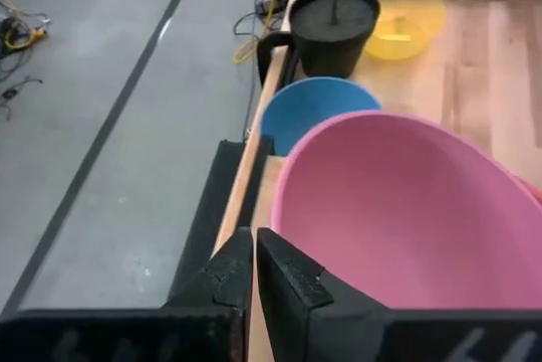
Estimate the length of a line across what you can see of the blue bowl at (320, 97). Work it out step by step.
True span ≈ 13.2 cm
Edges: (262, 132), (358, 85)
Span in pixels = √((358 − 262)² + (132 − 85)²) = 107 px
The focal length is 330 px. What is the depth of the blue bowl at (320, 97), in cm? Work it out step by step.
Depth = focal length × true span / span in pixels = 330 × 13.2 / 107 = 40.7 cm
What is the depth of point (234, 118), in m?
1.600
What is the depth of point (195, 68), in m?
1.802
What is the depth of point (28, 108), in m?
1.970
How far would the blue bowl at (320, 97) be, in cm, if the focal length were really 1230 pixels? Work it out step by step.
Depth = focal length × true span / span in pixels = 1230 × 13.2 / 107 = 151.7 cm
